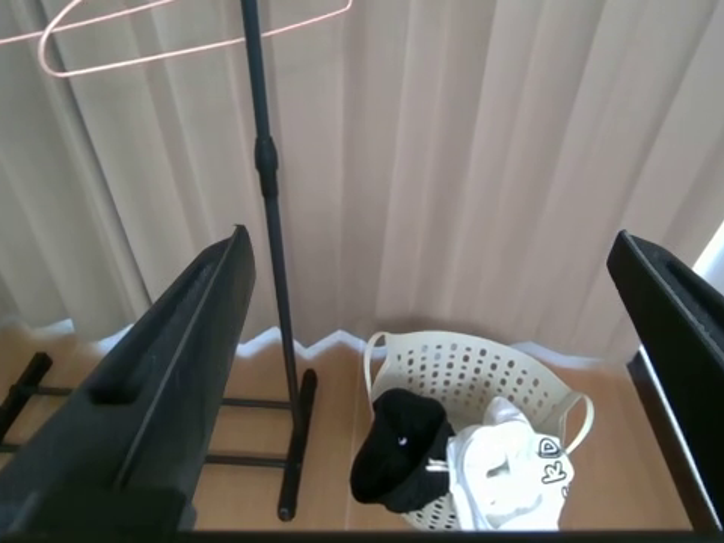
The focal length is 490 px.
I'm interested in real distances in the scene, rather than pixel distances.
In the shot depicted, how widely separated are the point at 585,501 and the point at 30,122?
1504 mm

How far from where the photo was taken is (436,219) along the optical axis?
3.782ft

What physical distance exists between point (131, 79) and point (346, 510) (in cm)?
102.2

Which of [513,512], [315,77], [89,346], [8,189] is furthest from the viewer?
[89,346]

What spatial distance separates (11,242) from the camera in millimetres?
1283

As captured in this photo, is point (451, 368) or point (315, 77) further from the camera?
point (451, 368)

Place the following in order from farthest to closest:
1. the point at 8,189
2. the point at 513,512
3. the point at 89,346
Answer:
the point at 89,346 → the point at 8,189 → the point at 513,512

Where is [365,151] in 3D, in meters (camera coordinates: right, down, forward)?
(0.010, -0.256, 1.047)

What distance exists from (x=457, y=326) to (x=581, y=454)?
0.471 m

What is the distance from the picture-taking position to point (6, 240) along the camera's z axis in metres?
1.277

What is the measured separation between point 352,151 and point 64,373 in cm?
102.2

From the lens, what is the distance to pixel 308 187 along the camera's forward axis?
111.7 cm

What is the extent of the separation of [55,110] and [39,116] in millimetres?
78

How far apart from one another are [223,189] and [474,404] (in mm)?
792

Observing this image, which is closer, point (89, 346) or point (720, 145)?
point (720, 145)

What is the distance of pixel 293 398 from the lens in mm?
1129

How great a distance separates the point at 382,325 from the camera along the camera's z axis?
4.620 feet

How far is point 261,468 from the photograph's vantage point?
1213 millimetres

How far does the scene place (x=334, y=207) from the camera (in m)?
1.186

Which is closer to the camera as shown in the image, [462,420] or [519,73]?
[519,73]

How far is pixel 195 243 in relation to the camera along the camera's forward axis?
1.234 m

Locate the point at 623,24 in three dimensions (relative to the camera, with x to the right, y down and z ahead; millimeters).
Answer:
(454, -428, 812)

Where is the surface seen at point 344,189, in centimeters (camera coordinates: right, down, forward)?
(-3.8, -19.3, 115.4)
